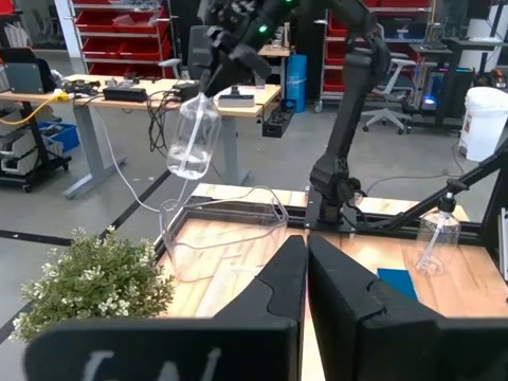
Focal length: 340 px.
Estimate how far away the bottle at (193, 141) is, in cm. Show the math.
Physical span: about 14.3 cm
Edges: (183, 178), (206, 96)
Apparent span = sqrt((206 - 183)^2 + (178 - 96)^2) = 85 px
Depth = focal length * physical span / apparent span = 340 * 14.3 / 85 = 57.2 cm
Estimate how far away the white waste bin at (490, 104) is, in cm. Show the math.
Physical span: about 62.4 cm
Edges: (463, 154), (497, 90)
Apparent span = sqrt((497 - 463)^2 + (154 - 90)^2) = 72 px
Depth = focal length * physical span / apparent span = 340 * 62.4 / 72 = 294.7 cm
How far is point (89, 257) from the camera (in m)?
0.43
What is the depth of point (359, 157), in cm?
326.6
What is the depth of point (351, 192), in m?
0.81
